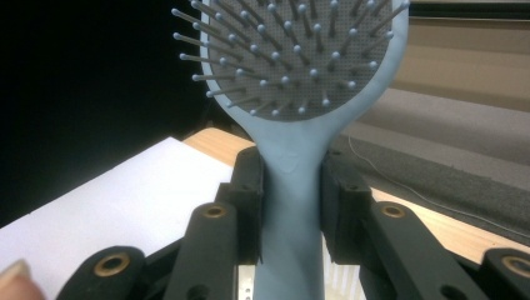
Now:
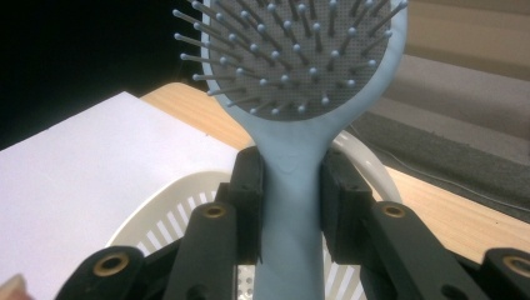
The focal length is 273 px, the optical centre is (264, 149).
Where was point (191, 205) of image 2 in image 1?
hidden
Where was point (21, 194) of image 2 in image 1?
[98, 220]
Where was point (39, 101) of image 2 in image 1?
[104, 146]
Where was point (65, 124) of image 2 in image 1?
[125, 164]
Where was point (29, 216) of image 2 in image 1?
[105, 237]
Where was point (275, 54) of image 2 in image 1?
moved
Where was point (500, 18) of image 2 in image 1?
[504, 58]
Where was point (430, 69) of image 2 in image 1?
[445, 104]
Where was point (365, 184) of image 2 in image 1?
on the gripper
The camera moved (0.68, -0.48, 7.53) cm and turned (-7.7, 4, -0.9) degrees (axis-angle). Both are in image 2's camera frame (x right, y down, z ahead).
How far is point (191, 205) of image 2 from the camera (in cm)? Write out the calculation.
In image 1: hidden, so can't triangulate
Depth by eye ≈ 18.2 cm
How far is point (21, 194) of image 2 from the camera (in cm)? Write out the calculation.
In image 1: (98, 220)
Lens distortion: small
Corrected for the turn = (98, 220) rotated by (7.7, -4, 0.9) degrees = (75, 181)
Disparity in x = 75 − 21 = 54 px
Pixels from centre = 75 − 264 = -189 px
Depth = (focal length × move right − pixels from centre × move ahead) ÷ disparity = (273 × 0.68 − (-189) × 7.53) ÷ 54 = (185.64 − (-1423.17)) ÷ 54 = 1608.81 ÷ 54 = 29.8 cm
